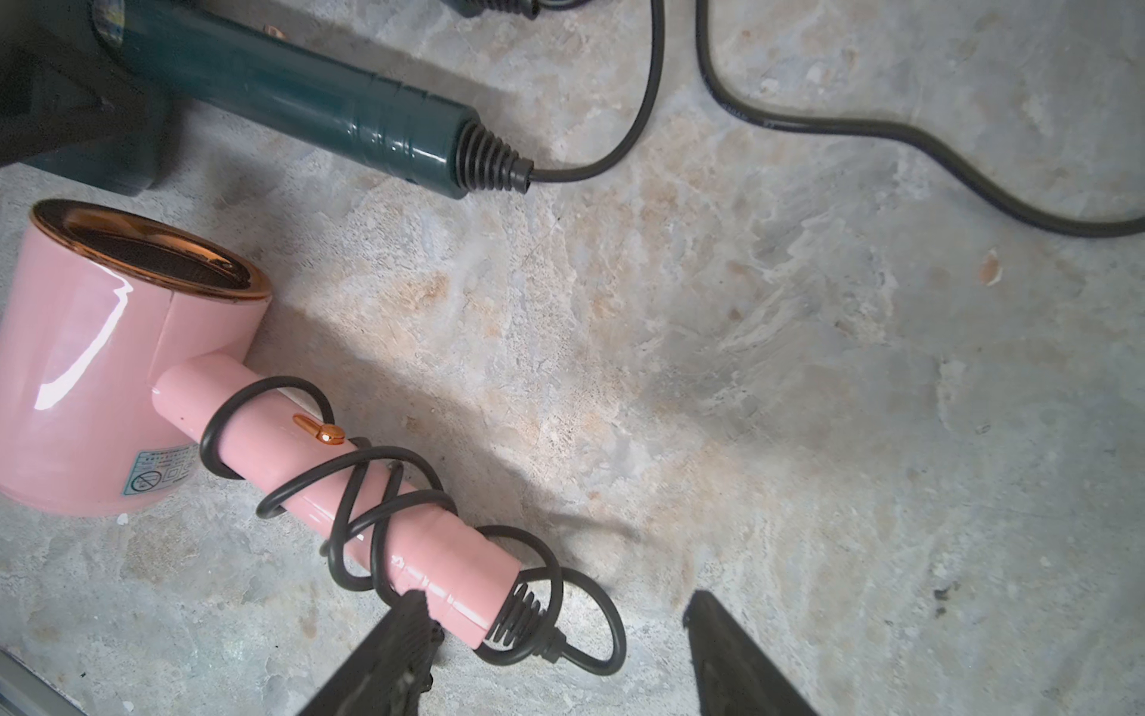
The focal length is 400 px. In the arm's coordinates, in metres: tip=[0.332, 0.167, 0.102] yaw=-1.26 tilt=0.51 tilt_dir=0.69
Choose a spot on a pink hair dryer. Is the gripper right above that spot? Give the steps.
Pink hair dryer: at (137, 306)
Where the gripper would land: (597, 500)
Gap right in the image ~ -0.167 m
Gap up in the image ~ 0.076 m
Image right, in the arm's axes = (cos(yaw), sin(yaw)) = (cos(-1.26), sin(-1.26)) = (0.306, -0.952)
Image up, in the arm's axes = (-sin(yaw), cos(yaw)) = (0.952, 0.306)
Move = gap right * image right + gap up * image up = -0.167 * (0.306, -0.952) + 0.076 * (0.952, 0.306) = (0.021, 0.182) m
New position = tip + move = (0.332, 0.167) + (0.021, 0.182) = (0.353, 0.349) m
Distance to move = sqrt(0.021**2 + 0.182**2) = 0.183 m
Lined up (within 0.02 m)? 0.183 >= 0.02, so no
